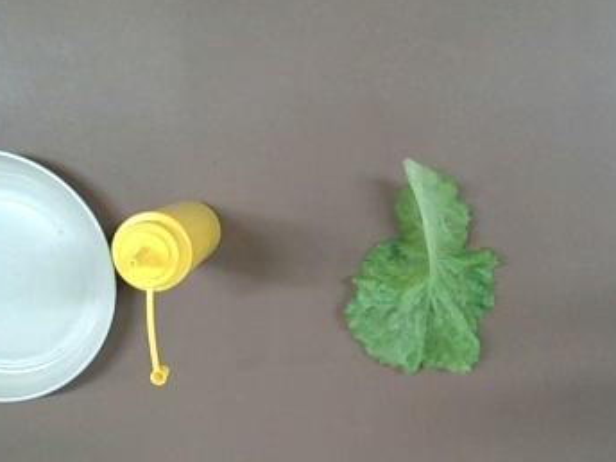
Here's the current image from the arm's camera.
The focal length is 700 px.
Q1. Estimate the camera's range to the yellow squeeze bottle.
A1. 40.2cm

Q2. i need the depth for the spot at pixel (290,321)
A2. 55.7cm

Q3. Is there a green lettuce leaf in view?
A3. yes

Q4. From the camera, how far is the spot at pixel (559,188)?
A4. 53.8cm

